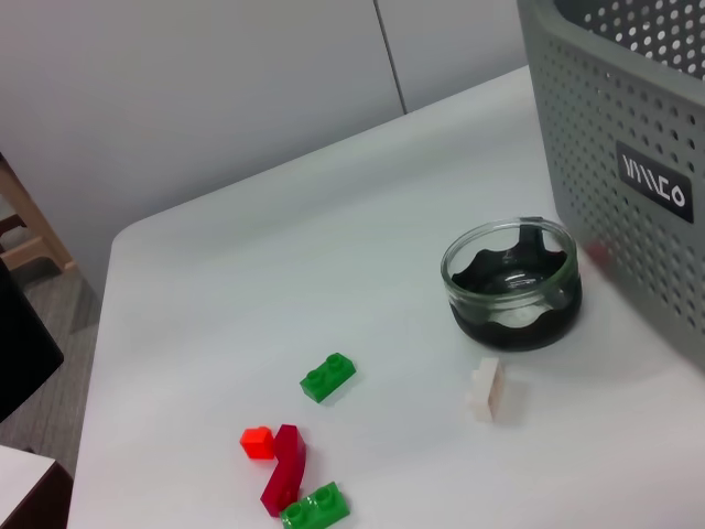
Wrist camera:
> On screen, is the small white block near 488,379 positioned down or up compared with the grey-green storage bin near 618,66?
down
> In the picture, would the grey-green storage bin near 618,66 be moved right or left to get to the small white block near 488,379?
left
